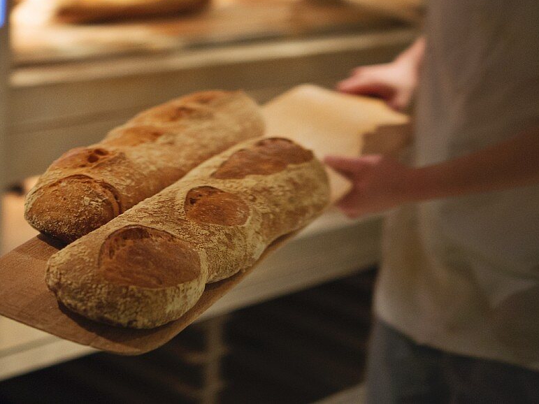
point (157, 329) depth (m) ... 1.35
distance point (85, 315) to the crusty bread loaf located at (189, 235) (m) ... 0.16
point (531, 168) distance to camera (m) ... 1.63
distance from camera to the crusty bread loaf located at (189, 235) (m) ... 1.41
